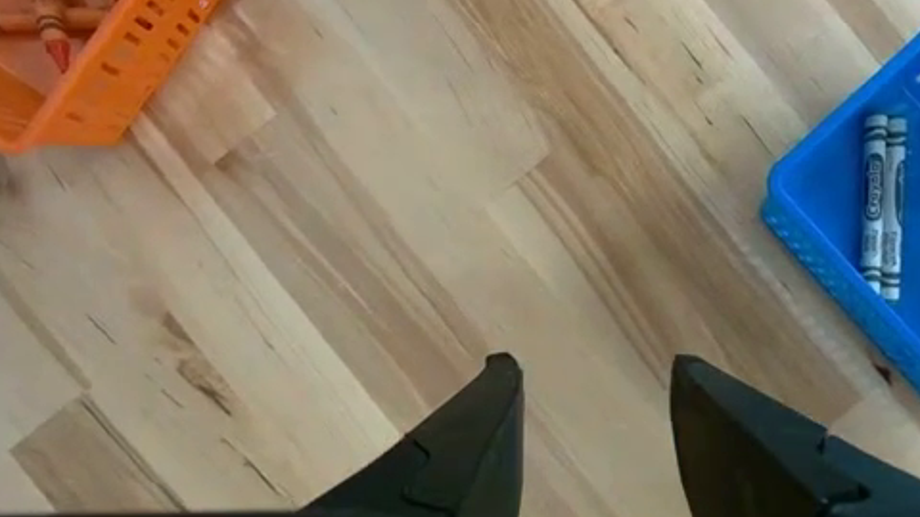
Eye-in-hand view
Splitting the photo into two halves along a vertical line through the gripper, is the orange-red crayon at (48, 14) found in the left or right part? Left
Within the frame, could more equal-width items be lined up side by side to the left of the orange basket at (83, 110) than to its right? No
